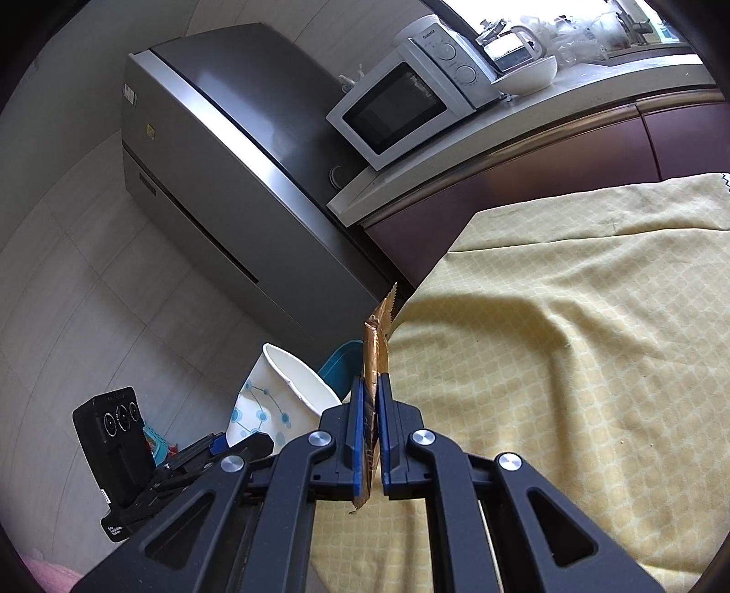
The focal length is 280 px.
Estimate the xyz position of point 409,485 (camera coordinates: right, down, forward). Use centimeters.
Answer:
(1.1, 4.4, 6.3)

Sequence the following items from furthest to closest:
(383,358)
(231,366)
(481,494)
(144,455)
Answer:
(231,366)
(144,455)
(383,358)
(481,494)

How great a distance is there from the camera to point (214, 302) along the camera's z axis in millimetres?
1352

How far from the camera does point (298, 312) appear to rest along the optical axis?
110.3 cm

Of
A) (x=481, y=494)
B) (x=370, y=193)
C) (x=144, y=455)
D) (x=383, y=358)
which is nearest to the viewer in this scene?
(x=481, y=494)

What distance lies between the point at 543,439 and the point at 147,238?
1697 mm

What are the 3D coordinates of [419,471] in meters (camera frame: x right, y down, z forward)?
(0.014, 0.042, 0.067)

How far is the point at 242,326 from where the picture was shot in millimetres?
1436

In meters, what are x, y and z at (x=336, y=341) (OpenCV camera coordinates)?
(-0.128, 0.107, 1.161)

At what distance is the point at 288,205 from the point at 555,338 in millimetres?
664

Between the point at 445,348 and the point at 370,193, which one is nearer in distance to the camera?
the point at 445,348

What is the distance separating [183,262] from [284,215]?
0.963m

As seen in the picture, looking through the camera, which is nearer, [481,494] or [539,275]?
[481,494]

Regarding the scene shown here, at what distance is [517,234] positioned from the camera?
0.872 ft

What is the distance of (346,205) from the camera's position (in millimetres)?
726

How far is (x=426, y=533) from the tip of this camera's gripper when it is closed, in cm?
10.4

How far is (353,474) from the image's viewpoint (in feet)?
0.224

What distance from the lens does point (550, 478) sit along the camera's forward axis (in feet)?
0.357

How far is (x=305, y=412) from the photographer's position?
0.169 metres

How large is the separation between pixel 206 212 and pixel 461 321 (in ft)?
3.103

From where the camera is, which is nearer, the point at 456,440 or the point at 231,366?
the point at 456,440

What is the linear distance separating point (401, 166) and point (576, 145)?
42.6 centimetres

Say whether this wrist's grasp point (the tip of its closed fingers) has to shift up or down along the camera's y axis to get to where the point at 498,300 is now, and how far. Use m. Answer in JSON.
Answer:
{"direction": "up", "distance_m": 0.049}

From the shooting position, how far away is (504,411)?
0.160 meters

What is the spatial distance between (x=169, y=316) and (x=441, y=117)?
145.1cm

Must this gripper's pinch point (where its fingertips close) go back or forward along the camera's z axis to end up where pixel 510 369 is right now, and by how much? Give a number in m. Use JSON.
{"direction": "forward", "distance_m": 0.049}

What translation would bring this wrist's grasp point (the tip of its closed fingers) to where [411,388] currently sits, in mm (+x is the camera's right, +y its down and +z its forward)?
(37, 27, 108)
